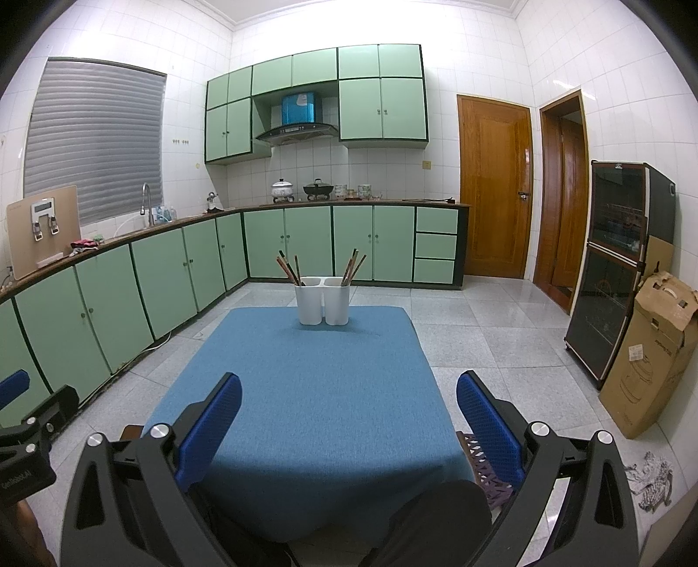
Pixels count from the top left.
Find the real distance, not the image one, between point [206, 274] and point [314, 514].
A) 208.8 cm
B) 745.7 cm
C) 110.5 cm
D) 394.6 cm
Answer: A)
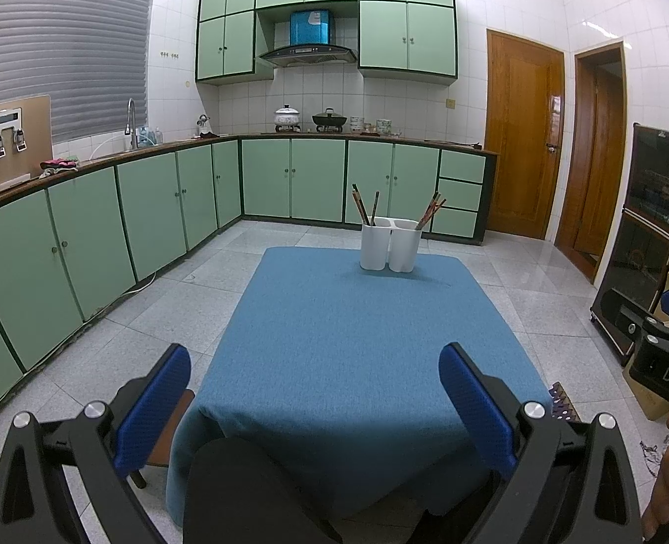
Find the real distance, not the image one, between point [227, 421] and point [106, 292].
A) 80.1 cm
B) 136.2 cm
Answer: B)
